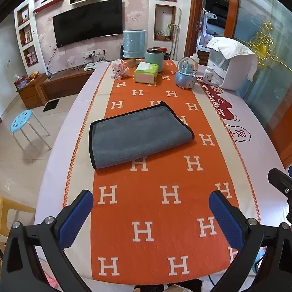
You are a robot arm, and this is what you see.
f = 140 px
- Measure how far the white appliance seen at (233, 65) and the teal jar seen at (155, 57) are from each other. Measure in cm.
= 41.9
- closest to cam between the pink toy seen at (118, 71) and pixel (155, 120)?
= pixel (155, 120)
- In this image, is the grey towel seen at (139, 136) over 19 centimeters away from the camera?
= yep
